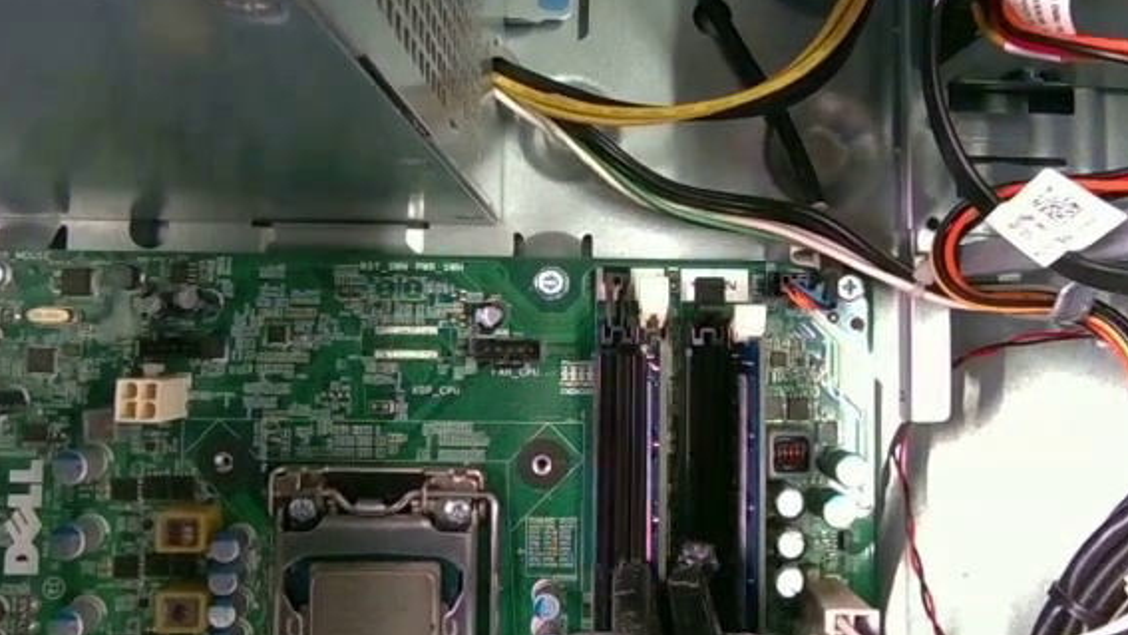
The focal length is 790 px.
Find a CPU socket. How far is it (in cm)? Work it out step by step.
Location: (376, 596)
Edges: (274, 601), (497, 599)
Span in pixels = sqrt((497 - 274)^2 + (601 - 599)^2) = 223 px
Real span: about 5.1 cm
Depth = focal length * real span / span in pixels = 790 * 5.1 / 223 = 18.1 cm
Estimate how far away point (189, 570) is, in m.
0.183
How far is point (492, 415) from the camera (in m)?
0.189
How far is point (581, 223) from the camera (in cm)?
20.1
